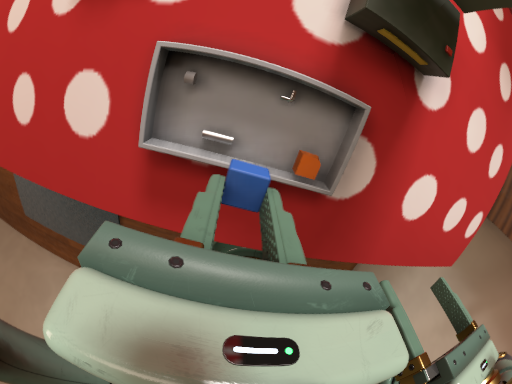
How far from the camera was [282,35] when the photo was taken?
206 mm

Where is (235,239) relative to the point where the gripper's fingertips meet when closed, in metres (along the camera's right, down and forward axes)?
(-0.027, 0.085, 0.208)

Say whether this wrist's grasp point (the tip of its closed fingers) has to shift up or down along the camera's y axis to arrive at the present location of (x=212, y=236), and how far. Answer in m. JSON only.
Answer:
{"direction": "down", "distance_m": 0.019}

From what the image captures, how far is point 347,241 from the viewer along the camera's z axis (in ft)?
1.24

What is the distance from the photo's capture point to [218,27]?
0.20 metres

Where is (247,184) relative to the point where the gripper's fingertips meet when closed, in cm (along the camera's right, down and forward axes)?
(0.4, -0.6, -1.3)

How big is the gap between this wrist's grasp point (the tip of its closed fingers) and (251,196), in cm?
1.1

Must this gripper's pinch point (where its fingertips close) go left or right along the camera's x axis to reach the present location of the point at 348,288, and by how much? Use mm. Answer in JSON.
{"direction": "right", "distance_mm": 44}

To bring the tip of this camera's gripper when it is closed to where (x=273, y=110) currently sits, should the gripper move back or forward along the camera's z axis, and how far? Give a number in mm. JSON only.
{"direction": "forward", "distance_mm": 96}

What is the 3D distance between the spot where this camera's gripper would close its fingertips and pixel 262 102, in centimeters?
14.7

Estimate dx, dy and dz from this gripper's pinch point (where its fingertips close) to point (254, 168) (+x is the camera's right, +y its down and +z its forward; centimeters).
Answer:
(0.9, -1.8, -0.7)

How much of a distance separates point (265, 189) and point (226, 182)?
2.7 cm

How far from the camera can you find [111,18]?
0.541ft

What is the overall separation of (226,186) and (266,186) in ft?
0.09

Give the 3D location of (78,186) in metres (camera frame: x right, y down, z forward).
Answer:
(-0.347, -0.011, 0.292)

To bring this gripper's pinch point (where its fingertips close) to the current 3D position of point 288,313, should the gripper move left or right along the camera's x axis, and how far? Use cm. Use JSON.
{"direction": "right", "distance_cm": 2.0}

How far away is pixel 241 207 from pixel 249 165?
31 millimetres

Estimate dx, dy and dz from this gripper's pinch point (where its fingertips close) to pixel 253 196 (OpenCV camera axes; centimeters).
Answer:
(0.8, 0.2, -0.8)

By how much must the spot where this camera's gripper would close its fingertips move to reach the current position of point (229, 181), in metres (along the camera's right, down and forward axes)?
(-0.008, -0.008, -0.014)

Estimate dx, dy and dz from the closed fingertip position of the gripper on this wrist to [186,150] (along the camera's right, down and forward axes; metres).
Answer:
(-0.080, -0.055, 0.098)
